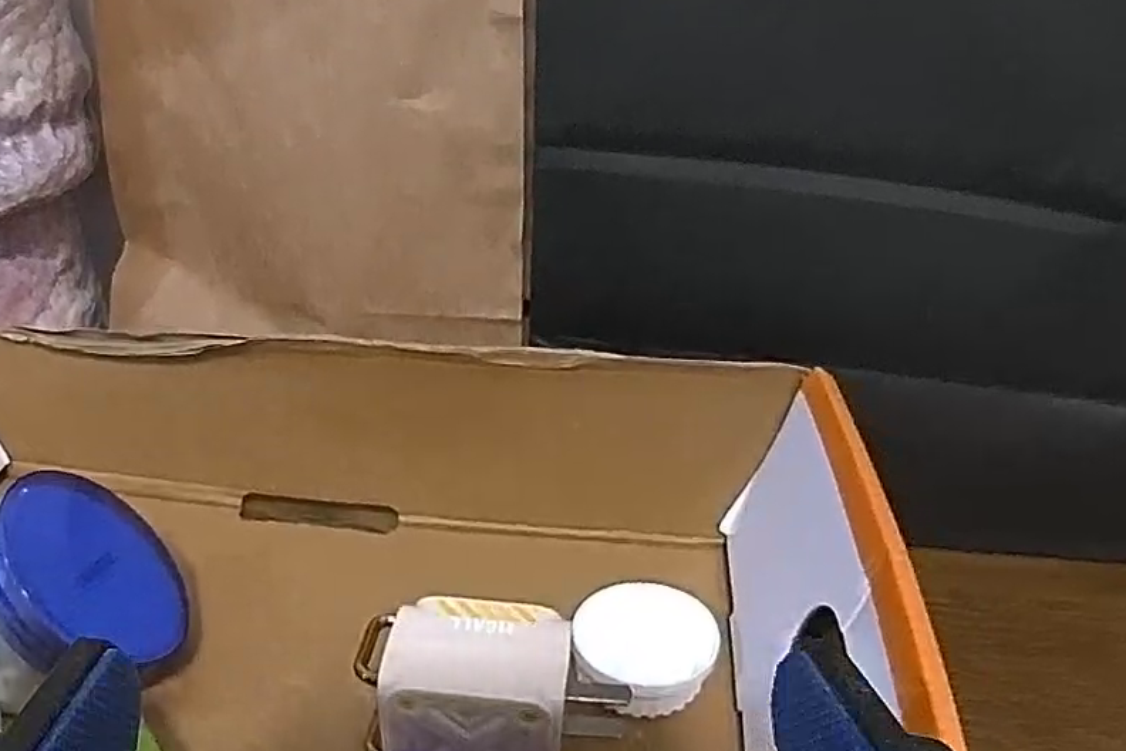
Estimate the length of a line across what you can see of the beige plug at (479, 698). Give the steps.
Physical size ~ 4.2 cm
Endpoints: (375, 688), (565, 707)
Size in pixels = sqrt((565 - 375)**2 + (707 - 688)**2) = 191 px
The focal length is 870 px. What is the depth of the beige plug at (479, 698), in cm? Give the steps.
Depth = focal length * physical size / size in pixels = 870 * 4.2 / 191 = 19.1 cm
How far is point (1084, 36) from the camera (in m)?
0.19
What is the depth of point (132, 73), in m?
0.35
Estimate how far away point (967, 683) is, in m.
0.22
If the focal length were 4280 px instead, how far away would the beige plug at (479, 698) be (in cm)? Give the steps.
Depth = focal length * physical size / size in pixels = 4280 * 4.2 / 191 = 94.1 cm
